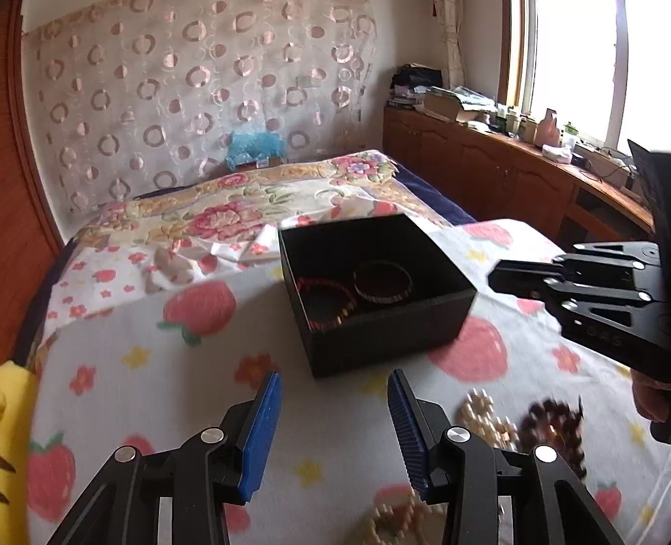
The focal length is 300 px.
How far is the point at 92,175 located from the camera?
142.9 cm

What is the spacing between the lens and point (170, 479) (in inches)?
2.23

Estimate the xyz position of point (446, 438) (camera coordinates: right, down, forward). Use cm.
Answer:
(3.0, 4.4, 6.9)

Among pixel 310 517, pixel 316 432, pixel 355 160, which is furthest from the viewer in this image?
pixel 355 160

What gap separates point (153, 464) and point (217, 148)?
205.5 centimetres

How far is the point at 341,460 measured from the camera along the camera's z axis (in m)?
0.163

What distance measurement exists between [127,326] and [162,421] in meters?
0.121

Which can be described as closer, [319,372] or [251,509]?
[251,509]

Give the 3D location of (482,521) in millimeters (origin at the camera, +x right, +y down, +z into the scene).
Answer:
(30, 49, 40)

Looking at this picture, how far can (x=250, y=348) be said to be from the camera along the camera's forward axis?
0.767ft

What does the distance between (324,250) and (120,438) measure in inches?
9.64

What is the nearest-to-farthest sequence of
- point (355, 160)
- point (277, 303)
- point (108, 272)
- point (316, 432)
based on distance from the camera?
point (316, 432) → point (277, 303) → point (108, 272) → point (355, 160)

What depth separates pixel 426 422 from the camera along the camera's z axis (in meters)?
0.079

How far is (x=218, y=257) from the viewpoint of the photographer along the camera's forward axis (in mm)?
784

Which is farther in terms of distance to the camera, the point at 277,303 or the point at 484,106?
the point at 484,106

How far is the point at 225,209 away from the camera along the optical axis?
3.514ft

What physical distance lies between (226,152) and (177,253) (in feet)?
4.260

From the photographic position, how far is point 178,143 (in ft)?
5.322

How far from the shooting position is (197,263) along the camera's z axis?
75.2 centimetres

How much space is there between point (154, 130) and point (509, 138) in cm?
206.1

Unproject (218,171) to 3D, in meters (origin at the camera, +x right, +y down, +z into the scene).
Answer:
(-0.781, -0.691, 1.858)

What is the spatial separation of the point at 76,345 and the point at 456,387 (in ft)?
1.197
